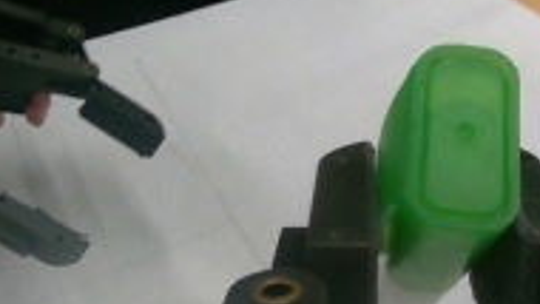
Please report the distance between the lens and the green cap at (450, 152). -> Approximately 7.9 cm.
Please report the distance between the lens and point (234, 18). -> That's 52.1 cm.
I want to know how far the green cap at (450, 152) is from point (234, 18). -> They're about 45.9 cm apart.
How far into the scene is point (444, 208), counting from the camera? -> Somewhere near 7.7 cm.
